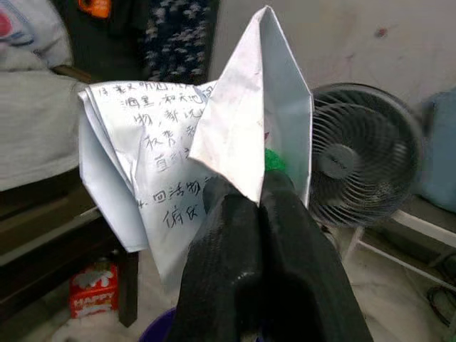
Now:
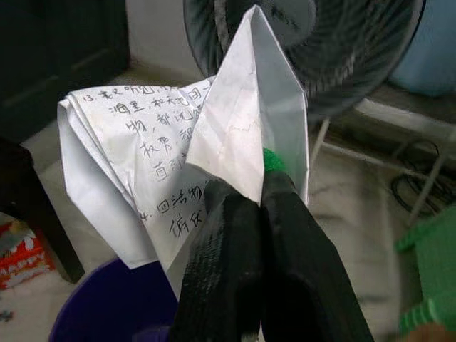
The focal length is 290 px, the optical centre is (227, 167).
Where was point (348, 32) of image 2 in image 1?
[380, 172]
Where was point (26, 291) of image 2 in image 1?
[89, 324]
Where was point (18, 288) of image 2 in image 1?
[83, 319]
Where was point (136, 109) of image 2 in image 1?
moved
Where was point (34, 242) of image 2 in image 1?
[109, 282]
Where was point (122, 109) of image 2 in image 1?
moved
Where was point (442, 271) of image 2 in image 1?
out of view
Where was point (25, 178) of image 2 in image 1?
hidden
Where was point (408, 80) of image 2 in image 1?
[442, 198]
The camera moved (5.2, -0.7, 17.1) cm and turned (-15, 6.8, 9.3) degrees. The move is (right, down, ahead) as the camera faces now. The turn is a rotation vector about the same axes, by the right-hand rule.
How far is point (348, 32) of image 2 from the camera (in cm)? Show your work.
Same point in image 1: (380, 172)
Lens distortion: small
Without the rotation = (380, 172) rotated by (15, -6.8, -9.3) degrees = (336, 75)
Parallax in y = 75 - 32 = 43 px
Pixels from centre = 75 - 167 = -92 px
Depth = (focal length * move down - pixels from centre * move ahead) / parallax = (290 * (-0.7) - (-92) * 17.1) / 43 = (-203 - (-1573.2)) / 43 = 1370.2 / 43 = 31.9 cm
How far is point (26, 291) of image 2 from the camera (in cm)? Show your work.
Same point in image 1: (89, 324)
Lens distortion: small
Without the rotation = (89, 324) rotated by (15, -6.8, -9.3) degrees = (83, 263)
Parallax in x = 83 - 26 = 57 px
Pixels from centre = 83 - 227 = -144 px
Depth = (focal length * move right - pixels from centre * move ahead) / parallax = (290 * 5.2 - (-144) * 17.1) / 57 = (1508 - (-2462.4)) / 57 = 3970.4 / 57 = 69.7 cm
